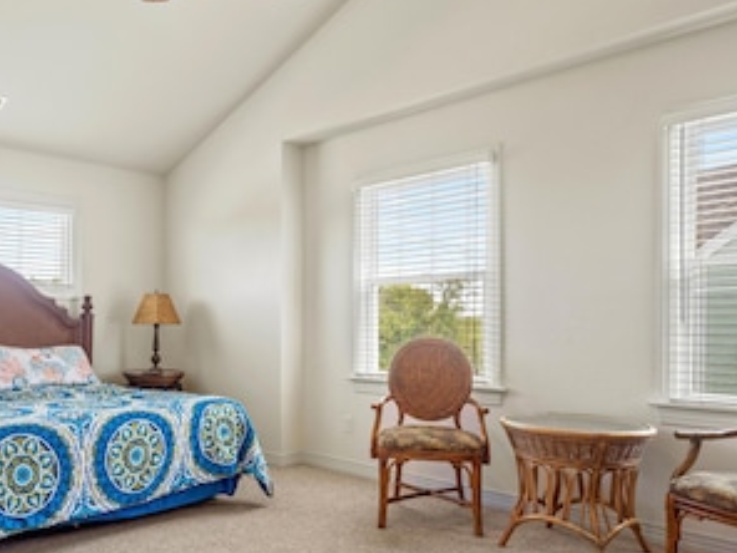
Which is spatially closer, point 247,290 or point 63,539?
point 63,539

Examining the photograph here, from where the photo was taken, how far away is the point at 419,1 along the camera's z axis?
4581 millimetres

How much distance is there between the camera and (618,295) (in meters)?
3.94

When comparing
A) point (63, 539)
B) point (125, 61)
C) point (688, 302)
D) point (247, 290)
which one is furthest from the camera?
point (247, 290)

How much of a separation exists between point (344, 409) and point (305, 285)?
99 cm

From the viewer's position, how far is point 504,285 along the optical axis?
14.3 feet

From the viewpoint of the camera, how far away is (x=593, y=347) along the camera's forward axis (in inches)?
157

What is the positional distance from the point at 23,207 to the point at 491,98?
3.47 metres

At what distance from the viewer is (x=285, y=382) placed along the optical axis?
16.8 ft

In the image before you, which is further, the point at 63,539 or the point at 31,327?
the point at 31,327

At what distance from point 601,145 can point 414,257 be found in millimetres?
1293

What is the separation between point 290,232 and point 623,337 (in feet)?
7.89

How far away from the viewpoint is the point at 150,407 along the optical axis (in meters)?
3.63

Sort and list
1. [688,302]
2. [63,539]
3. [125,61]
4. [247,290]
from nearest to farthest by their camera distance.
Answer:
[63,539], [688,302], [125,61], [247,290]

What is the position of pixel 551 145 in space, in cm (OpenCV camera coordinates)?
(96, -70, 422)

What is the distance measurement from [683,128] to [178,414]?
2922 mm

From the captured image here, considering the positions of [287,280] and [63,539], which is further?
[287,280]

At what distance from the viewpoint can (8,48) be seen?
409 centimetres

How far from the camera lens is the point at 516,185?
4.32m

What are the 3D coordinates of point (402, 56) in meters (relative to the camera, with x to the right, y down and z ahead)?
(0.16, -1.36, 4.64)

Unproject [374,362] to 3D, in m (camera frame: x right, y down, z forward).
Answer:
(0.01, 0.62, 4.97)

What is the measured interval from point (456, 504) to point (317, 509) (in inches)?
33.4

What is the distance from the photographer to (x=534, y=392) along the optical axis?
4185 mm
